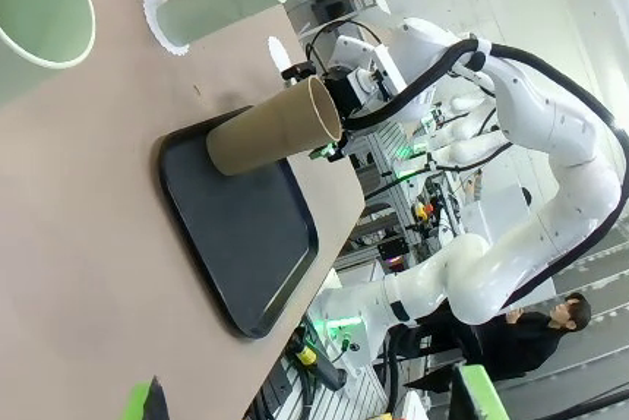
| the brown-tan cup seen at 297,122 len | 6.6 inches |
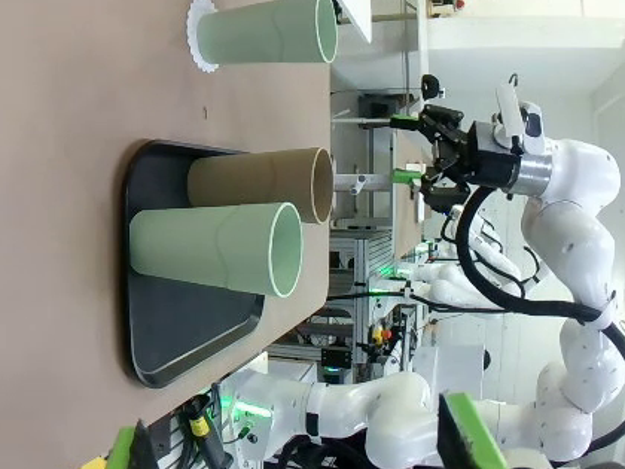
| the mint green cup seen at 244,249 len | 6.4 inches |
